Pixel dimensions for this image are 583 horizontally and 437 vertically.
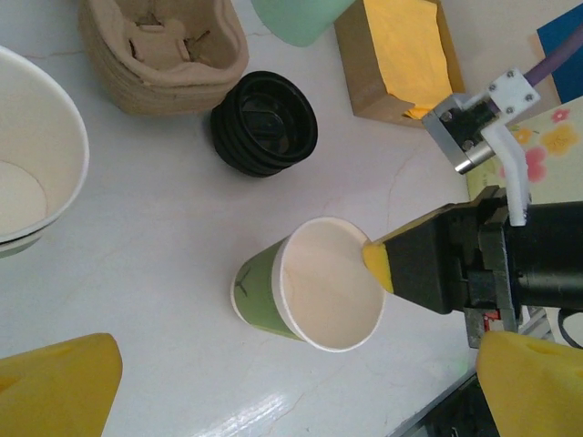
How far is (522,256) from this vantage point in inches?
7.22

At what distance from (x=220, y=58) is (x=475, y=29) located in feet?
2.144

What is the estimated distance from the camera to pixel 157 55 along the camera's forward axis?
281mm

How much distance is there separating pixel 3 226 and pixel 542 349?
28.6 cm

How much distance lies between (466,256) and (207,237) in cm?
21.1

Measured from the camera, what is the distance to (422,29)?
561 mm

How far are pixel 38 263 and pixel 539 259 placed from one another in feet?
1.006

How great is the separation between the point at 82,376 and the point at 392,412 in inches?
15.74

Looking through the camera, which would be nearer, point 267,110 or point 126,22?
point 126,22

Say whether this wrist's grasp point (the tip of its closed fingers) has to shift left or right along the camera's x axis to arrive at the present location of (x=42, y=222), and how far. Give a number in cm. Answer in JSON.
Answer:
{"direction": "left", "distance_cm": 10.3}

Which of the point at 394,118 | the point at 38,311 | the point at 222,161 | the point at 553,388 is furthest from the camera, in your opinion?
the point at 394,118

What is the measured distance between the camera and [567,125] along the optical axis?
0.494 metres

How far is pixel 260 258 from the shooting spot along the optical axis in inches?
10.67

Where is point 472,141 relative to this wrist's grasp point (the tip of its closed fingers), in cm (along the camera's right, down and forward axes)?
(9.1, -7.4, 9.0)

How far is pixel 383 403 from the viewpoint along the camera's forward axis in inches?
15.51

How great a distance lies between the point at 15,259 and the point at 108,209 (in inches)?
2.69

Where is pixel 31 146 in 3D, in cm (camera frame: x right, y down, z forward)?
(-15.4, -4.2, 20.9)

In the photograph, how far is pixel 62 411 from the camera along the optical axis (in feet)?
0.241

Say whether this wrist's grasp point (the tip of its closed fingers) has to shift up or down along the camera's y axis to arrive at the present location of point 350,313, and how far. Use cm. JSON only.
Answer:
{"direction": "down", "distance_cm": 3.2}

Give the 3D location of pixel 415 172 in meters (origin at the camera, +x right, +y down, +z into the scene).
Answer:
(0.185, -0.068, 0.534)

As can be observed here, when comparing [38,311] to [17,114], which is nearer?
[17,114]

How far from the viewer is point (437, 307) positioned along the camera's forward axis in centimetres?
21.3

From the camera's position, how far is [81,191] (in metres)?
0.271

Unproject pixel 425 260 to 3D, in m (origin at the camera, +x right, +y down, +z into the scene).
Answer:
(0.079, 0.025, 0.211)

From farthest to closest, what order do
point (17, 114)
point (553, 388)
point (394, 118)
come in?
point (394, 118), point (17, 114), point (553, 388)

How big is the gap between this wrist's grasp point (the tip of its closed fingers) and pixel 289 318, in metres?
0.126

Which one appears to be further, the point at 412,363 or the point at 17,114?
the point at 412,363
